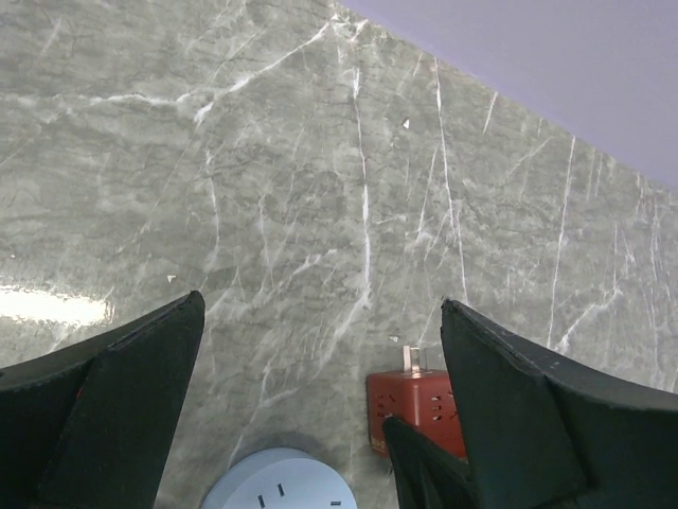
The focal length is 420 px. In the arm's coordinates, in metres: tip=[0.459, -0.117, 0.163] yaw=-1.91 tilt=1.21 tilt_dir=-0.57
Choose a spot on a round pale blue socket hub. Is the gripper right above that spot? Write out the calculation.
Round pale blue socket hub: pixel (281, 477)
Where the gripper would land: (215, 333)
Error right in the image ≈ 0.039 m
Error up in the image ≈ -0.085 m
Image right, in the arm's axes = (cos(yaw), sin(yaw)) = (cos(-1.91), sin(-1.91)) = (-0.333, -0.943)
Image up, in the arm's axes = (-sin(yaw), cos(yaw)) = (0.943, -0.333)
Move = error right * image right + error up * image up = 0.039 * (-0.333, -0.943) + (-0.085) * (0.943, -0.333) = (-0.093, -0.008) m
Goal = tip + move = (0.459, -0.117) + (-0.093, -0.008) = (0.366, -0.125) m
Distance to move = sqrt((-0.093)^2 + (-0.008)^2) = 0.093 m
Lined up (within 0.02 m)? 0.093 >= 0.02, so no
